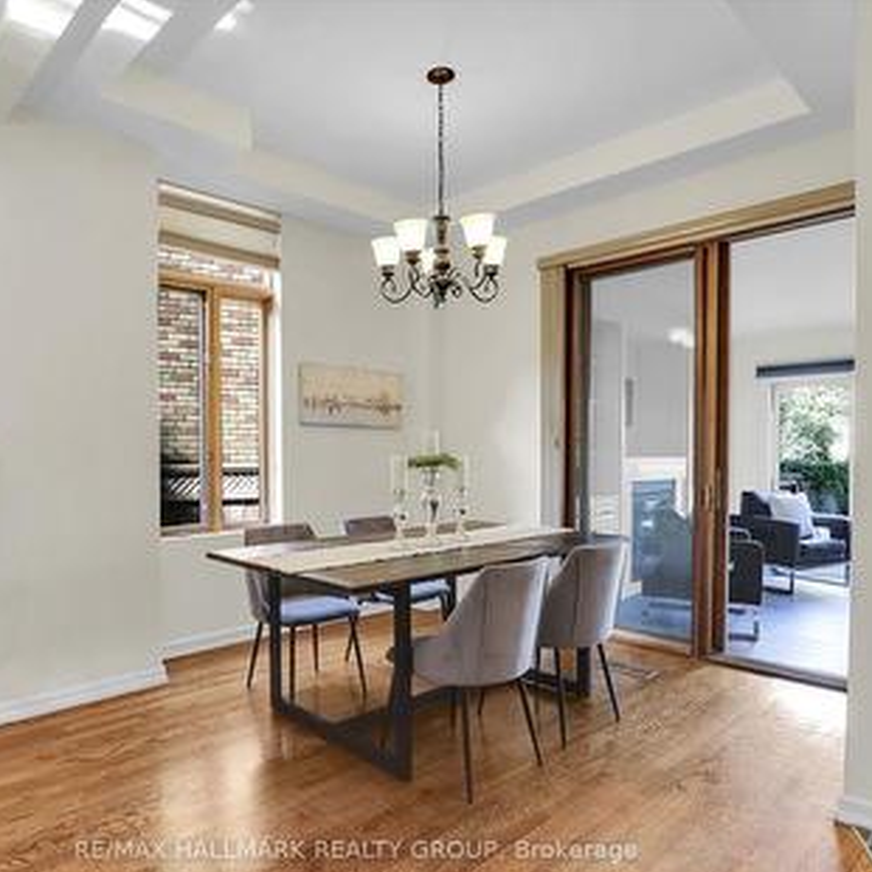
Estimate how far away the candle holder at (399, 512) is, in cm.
331.2
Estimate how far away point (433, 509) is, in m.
3.305
